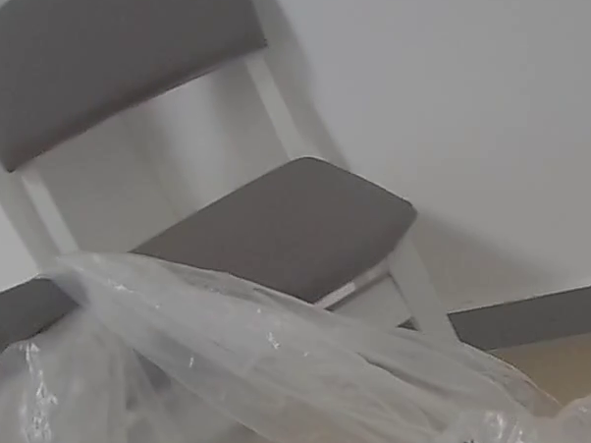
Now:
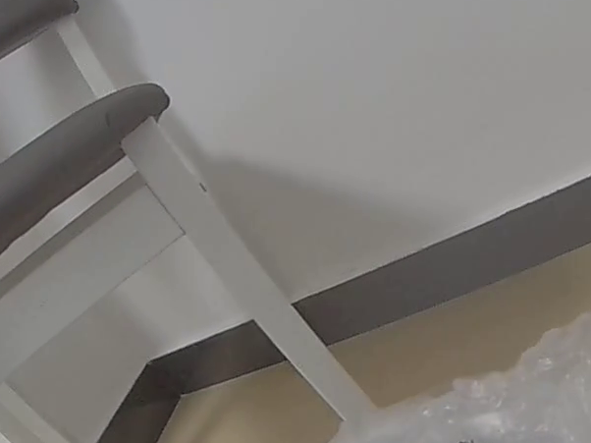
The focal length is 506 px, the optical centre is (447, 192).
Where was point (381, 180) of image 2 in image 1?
[515, 236]
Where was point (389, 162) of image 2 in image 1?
[525, 223]
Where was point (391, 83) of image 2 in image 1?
[542, 160]
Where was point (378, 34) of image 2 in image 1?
[540, 120]
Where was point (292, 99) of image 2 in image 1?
[452, 158]
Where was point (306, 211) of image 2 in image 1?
[443, 249]
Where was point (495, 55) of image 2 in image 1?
out of view
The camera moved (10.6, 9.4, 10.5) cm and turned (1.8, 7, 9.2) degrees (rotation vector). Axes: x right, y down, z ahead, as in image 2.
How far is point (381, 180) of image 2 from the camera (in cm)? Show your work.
Same point in image 1: (515, 236)
Lens distortion: small
With the camera's turn undone = (515, 236) rotated by (-1.8, -7, -9.2) degrees = (461, 245)
Disparity in x = 461 - 381 = 80 px
Pixels from centre = 461 - 447 = 14 px
Depth = (focal length × move right - pixels from centre × move ahead) / disparity = (506 × 10.6 - 14 × 10.5) / 80 = (5363.6 - 147) / 80 = 5216.6 / 80 = 65.2 cm
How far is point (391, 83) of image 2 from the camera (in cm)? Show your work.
Same point in image 1: (542, 160)
Lens distortion: small
With the camera's turn undone = (542, 160) rotated by (-1.8, -7, -9.2) degrees = (474, 167)
Disparity in y = 167 - 83 = 84 px
Pixels from centre = 167 - 192 = -25 px
Depth = (focal length × move down - pixels from centre × move ahead) / disparity = (506 × 9.4 - (-25) × 10.5) / 84 = (4756.4 - (-262.5)) / 84 = 5018.9 / 84 = 59.7 cm
